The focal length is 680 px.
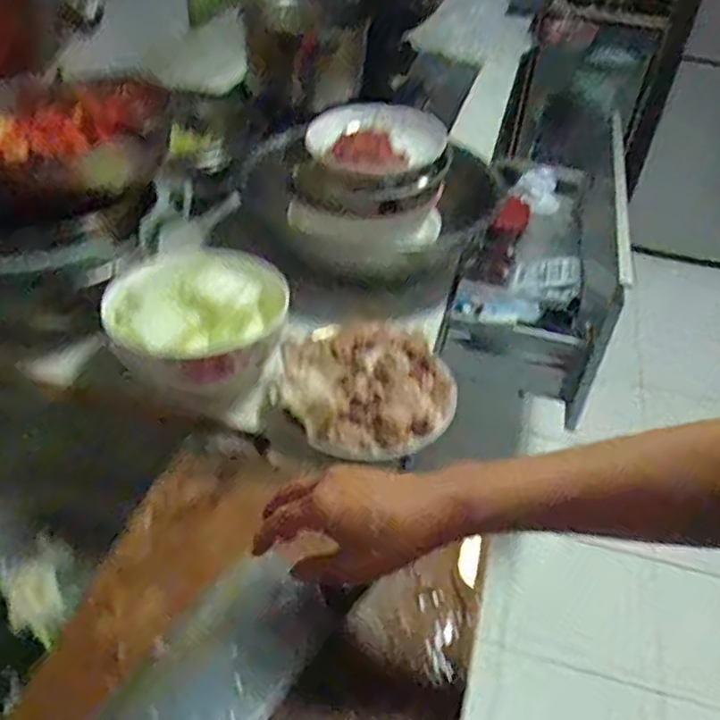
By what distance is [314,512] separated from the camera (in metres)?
0.411

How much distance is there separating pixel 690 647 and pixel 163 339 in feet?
3.939

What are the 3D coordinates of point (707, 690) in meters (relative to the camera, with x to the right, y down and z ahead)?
(0.662, 0.631, 1.297)

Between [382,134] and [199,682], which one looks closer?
[199,682]

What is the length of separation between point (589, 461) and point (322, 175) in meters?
0.560

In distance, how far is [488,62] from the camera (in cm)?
159.1

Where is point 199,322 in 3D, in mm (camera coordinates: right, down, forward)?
(-151, -35, 639)

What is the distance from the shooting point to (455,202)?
1416mm

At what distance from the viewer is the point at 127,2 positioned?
1.191m

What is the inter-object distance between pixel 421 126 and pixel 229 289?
38.3cm

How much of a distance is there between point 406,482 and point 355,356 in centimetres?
26.9

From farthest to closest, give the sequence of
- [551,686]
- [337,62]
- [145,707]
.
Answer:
[551,686] → [337,62] → [145,707]

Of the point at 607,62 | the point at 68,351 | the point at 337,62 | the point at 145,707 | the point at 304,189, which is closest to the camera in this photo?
the point at 145,707

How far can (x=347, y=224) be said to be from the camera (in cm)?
79.2

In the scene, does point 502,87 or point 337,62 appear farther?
point 502,87

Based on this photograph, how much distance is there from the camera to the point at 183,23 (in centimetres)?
124.2

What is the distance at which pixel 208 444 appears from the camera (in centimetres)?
61.7

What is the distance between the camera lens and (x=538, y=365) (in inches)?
48.27

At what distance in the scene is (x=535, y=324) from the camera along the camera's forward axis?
120.2 cm

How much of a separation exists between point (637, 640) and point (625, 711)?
132mm

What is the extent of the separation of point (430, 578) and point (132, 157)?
0.534 m

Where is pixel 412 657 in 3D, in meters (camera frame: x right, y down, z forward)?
(0.037, 0.209, 0.478)

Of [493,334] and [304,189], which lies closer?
[304,189]
